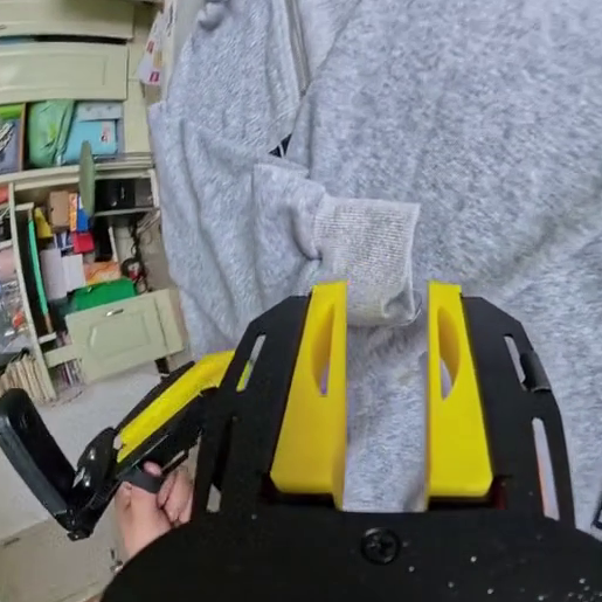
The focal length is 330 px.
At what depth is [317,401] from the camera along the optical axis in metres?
0.077

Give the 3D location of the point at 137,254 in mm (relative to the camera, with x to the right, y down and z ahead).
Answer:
(-1147, -308, 2182)

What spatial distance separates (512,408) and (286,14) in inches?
12.31

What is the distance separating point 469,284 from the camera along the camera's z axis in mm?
161

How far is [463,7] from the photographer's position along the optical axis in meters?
0.120

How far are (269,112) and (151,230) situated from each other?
1.924 meters

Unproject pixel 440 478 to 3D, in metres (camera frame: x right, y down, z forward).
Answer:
(0.026, 0.036, 0.056)

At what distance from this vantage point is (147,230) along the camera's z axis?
77.88 inches

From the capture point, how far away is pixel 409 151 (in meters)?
0.169

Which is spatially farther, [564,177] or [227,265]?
[227,265]

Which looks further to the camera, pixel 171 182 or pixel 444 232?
pixel 171 182

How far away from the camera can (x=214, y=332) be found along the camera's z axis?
16.23 inches

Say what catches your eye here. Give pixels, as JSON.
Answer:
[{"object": "ribbed cuff", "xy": [365, 255]}]

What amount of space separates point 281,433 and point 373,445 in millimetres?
209

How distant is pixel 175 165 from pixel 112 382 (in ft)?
7.502

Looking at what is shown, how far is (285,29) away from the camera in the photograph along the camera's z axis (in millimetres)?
222

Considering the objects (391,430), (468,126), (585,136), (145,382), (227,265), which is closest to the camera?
(585,136)

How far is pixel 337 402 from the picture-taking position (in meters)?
0.077
